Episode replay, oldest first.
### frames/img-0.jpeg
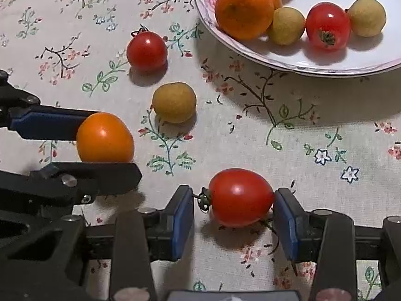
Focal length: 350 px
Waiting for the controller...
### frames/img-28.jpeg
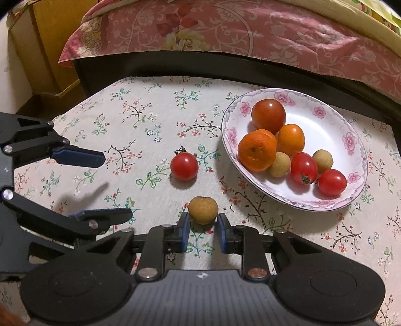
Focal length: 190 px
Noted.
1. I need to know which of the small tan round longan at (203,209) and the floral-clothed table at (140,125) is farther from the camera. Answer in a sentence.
Of the two, the small tan round longan at (203,209) and the floral-clothed table at (140,125), the farther is the floral-clothed table.
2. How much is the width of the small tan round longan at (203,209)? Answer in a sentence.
The width across the small tan round longan at (203,209) works out to 2.4 cm.
